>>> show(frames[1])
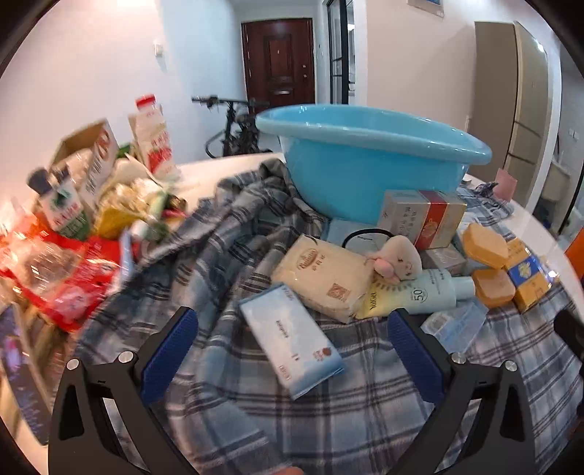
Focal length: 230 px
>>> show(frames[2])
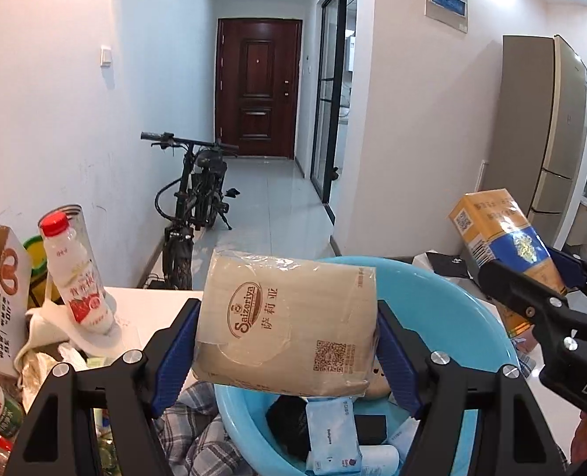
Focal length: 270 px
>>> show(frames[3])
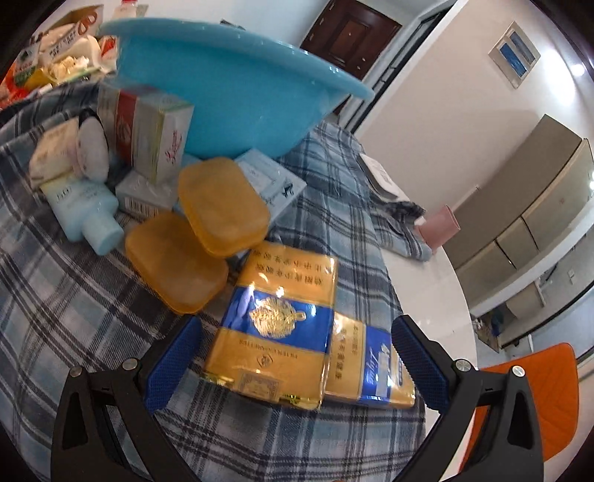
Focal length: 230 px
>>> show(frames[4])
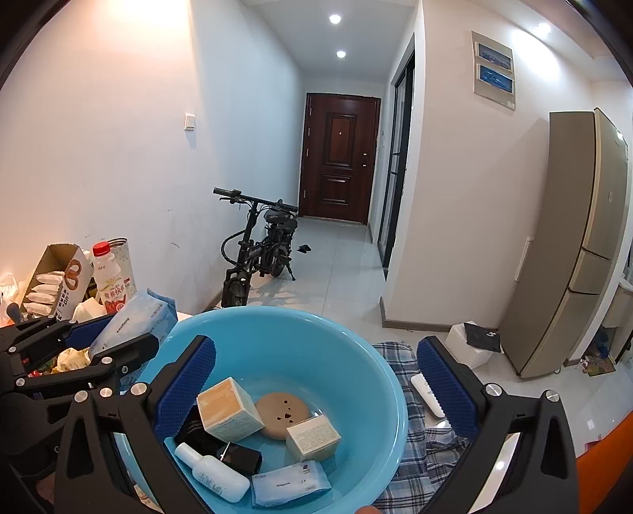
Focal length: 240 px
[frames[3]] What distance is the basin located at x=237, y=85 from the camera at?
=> 0.11 m
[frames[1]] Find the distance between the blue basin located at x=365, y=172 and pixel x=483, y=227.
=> 0.15 m
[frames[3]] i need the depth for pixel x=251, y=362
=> 0.09 m
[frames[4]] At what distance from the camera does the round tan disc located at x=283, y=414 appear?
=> 0.28 m
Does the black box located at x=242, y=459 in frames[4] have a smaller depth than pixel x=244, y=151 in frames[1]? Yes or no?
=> Yes
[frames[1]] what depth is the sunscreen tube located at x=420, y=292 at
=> 0.16 m
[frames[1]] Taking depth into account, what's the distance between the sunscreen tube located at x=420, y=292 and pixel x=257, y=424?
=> 0.16 m
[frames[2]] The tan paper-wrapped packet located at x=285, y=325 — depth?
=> 0.10 m
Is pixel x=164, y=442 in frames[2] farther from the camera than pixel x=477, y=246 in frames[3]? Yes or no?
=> No
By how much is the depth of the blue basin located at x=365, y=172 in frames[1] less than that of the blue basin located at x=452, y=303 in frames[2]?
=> 0.11 m
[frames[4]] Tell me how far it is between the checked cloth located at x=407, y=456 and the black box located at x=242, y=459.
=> 0.21 m
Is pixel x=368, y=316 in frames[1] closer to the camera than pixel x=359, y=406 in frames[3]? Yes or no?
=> No
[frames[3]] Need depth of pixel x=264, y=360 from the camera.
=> 0.09 m
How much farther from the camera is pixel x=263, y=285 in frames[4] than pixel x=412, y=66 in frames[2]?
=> 0.91 m
